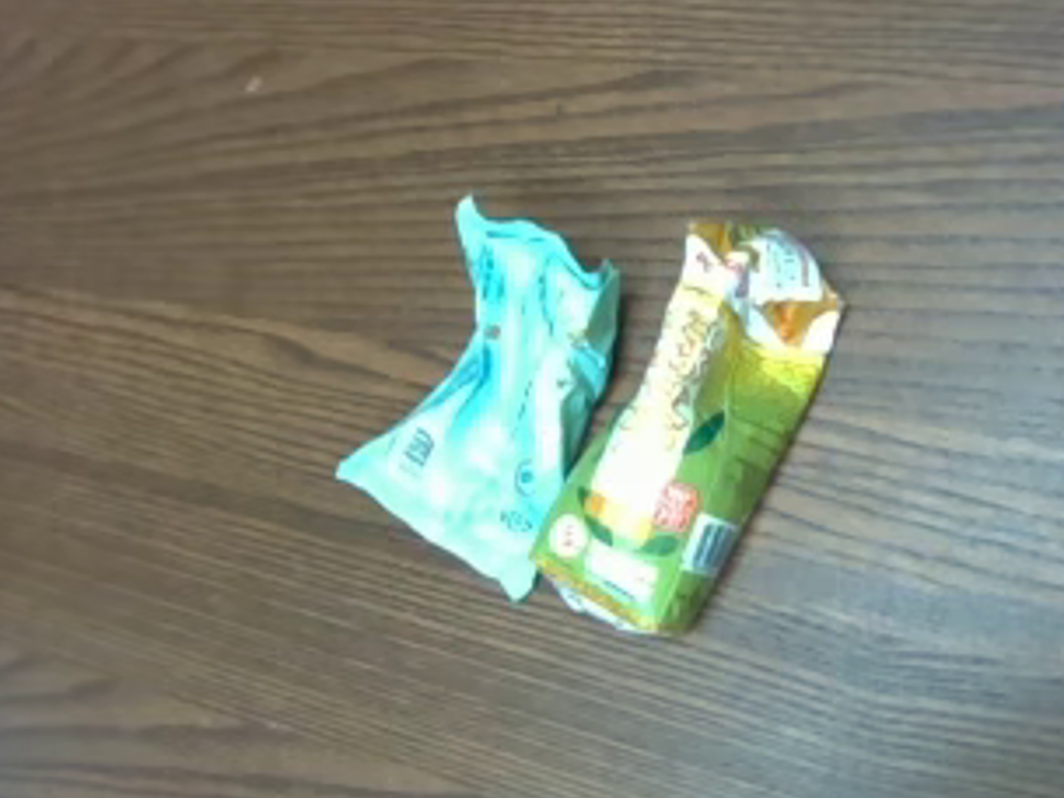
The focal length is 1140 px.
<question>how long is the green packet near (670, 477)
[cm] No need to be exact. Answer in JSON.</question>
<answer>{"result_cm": 14}</answer>
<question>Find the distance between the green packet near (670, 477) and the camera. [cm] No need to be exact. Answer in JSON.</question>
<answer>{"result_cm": 37}</answer>
